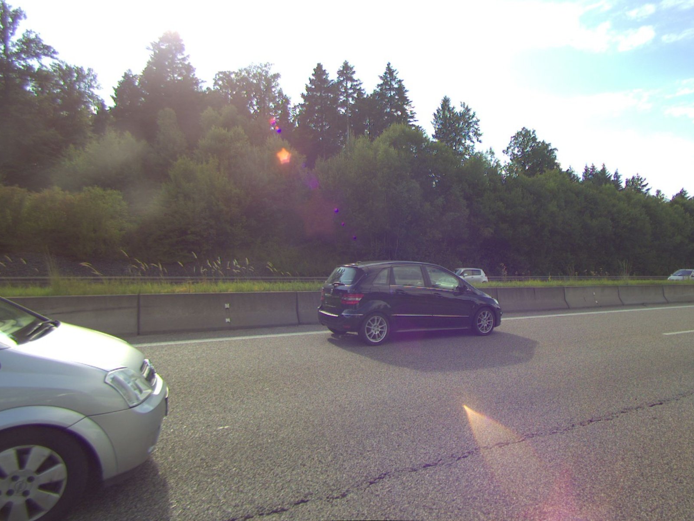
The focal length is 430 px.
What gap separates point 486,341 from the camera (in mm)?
8039

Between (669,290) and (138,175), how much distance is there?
47664 mm

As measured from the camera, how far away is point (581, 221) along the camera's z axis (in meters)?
50.1

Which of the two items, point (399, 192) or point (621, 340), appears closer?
point (621, 340)

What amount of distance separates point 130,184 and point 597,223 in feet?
178

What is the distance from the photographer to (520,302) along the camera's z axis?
1438 cm

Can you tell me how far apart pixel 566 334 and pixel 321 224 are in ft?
91.2

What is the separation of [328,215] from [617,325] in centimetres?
2666

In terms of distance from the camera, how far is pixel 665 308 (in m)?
14.3

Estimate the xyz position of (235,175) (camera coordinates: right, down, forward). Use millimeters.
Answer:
(-9003, -6613, 35337)

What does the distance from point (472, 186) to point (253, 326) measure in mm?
37718

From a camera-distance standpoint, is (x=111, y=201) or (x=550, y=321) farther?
(x=111, y=201)

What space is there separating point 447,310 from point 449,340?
28.1 inches

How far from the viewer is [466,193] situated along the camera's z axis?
142ft

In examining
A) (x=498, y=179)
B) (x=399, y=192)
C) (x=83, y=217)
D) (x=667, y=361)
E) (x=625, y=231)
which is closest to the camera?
(x=667, y=361)

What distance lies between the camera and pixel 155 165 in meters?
47.7

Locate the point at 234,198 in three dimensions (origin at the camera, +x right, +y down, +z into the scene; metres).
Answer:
(-8.81, -4.70, 34.36)

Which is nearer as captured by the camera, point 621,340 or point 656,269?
point 621,340

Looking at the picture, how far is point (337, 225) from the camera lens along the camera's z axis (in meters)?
36.5

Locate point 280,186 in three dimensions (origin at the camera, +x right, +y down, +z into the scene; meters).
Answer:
(-5.52, -6.02, 36.52)

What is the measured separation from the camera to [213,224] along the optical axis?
108ft

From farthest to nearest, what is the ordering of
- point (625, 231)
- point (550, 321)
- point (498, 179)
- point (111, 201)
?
point (625, 231) > point (498, 179) > point (111, 201) > point (550, 321)

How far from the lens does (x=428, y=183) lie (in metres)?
40.3
